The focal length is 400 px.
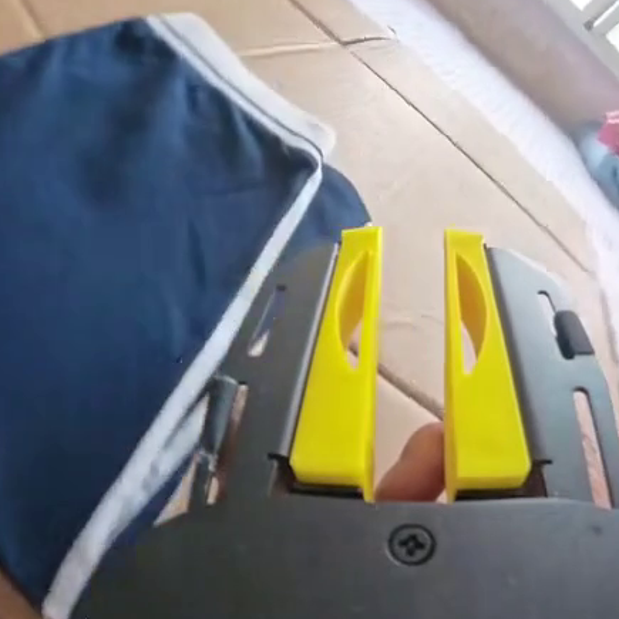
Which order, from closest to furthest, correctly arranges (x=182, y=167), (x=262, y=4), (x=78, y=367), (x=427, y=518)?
(x=427, y=518) → (x=78, y=367) → (x=182, y=167) → (x=262, y=4)

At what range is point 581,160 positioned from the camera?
1394 mm

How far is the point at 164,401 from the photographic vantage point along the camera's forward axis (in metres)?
0.191

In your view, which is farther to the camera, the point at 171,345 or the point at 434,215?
the point at 434,215

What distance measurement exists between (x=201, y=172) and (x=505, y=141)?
776 mm

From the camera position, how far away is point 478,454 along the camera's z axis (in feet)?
0.202

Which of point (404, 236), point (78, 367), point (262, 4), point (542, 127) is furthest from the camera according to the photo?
point (542, 127)

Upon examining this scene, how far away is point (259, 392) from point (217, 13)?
21.09 inches

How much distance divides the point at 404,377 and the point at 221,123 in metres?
0.229

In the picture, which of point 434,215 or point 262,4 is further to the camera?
point 262,4

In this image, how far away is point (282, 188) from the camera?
0.906ft

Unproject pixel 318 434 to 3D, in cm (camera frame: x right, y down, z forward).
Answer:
(0.1, 2.2, 7.1)

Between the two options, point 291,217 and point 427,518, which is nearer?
point 427,518

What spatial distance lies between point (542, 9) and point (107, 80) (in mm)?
2133

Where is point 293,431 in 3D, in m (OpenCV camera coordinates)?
(-0.003, 0.022, 0.072)

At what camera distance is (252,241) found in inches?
9.68

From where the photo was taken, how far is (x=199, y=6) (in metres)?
0.416

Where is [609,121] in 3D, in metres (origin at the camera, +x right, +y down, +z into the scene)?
(1.264, -0.780, 1.238)

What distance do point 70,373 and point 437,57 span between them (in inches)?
45.77

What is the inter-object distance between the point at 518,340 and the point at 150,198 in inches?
8.64

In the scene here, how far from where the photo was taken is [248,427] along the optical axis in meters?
0.073

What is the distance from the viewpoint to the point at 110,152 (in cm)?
22.8

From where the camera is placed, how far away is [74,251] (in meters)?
0.195
